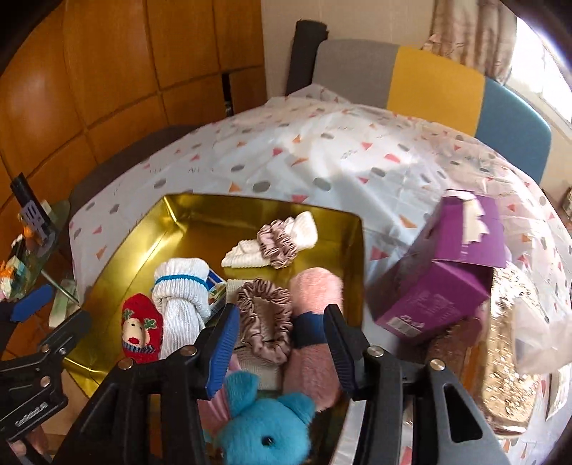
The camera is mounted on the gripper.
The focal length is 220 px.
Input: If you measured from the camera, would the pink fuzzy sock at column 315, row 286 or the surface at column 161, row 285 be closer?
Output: surface at column 161, row 285
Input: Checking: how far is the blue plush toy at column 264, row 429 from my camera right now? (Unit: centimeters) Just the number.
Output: 10.3
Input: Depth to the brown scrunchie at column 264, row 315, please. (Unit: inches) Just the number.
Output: 7.2
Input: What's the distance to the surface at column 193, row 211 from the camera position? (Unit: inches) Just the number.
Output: 12.0
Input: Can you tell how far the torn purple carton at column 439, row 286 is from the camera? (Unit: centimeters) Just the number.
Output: 12.4
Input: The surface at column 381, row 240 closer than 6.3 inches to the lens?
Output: no
